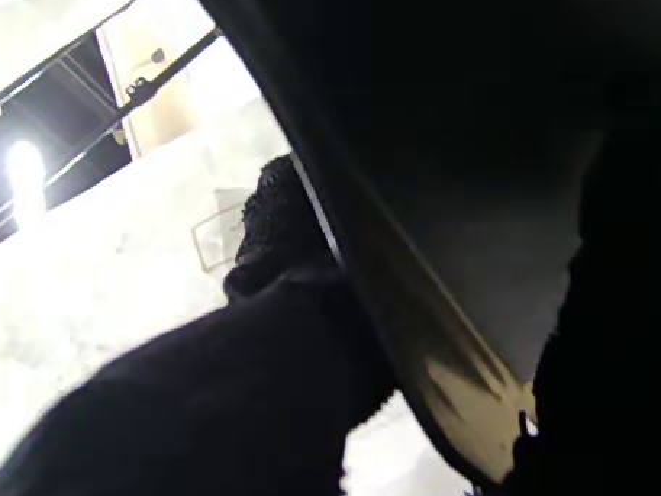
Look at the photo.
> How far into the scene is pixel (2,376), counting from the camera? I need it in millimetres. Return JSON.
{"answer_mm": 1094}
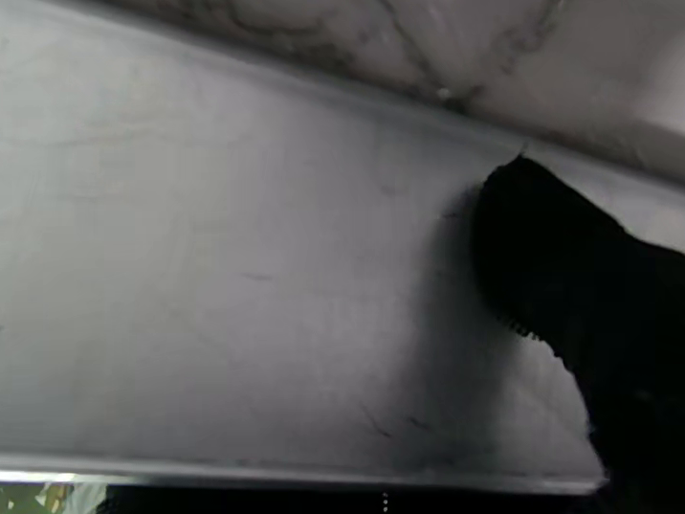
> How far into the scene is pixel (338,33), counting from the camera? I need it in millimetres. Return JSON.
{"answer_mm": 89}
